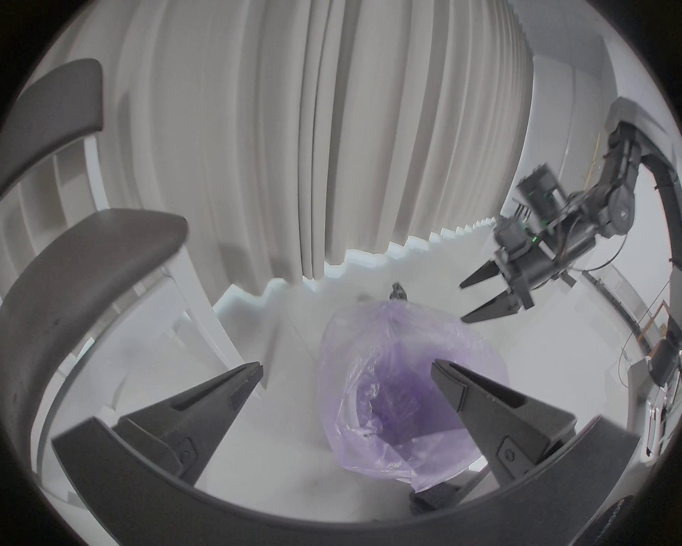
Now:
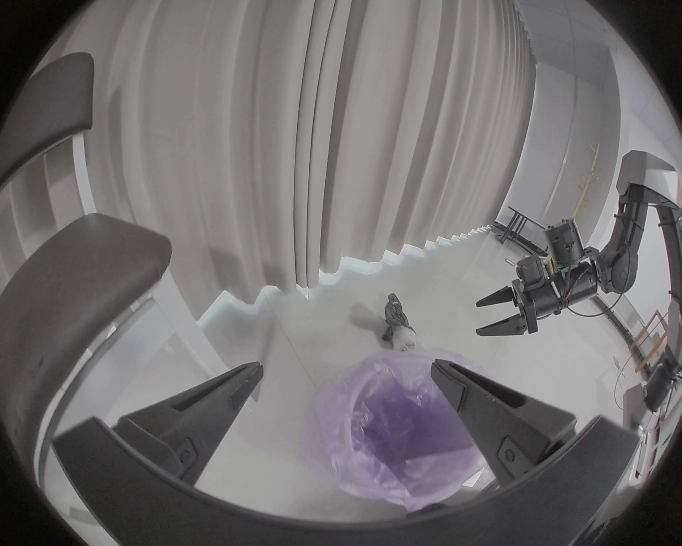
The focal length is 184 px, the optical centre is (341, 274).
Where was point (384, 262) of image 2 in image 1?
[389, 255]
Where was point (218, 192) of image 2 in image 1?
[226, 189]
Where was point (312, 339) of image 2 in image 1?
[318, 329]
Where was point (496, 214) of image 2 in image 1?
[501, 207]
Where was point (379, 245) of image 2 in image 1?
[383, 237]
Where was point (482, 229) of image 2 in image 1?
[486, 220]
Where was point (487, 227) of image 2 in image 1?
[492, 219]
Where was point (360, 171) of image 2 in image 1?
[361, 166]
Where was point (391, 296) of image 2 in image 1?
[396, 286]
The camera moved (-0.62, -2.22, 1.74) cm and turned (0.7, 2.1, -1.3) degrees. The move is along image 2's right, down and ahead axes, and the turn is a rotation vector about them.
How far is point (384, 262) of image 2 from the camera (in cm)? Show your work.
Same point in image 1: (389, 255)
Lens distortion: small
Without the rotation = (389, 255) rotated by (-0.7, -2.1, 1.3) degrees = (382, 258)
Disparity in y = 258 - 262 = -4 px, too small to triangulate
Depth by eye ≈ 98.1 cm
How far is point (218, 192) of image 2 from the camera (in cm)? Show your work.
Same point in image 1: (226, 189)
Lens distortion: too large to triangulate
Depth by eye ≈ 36.9 cm
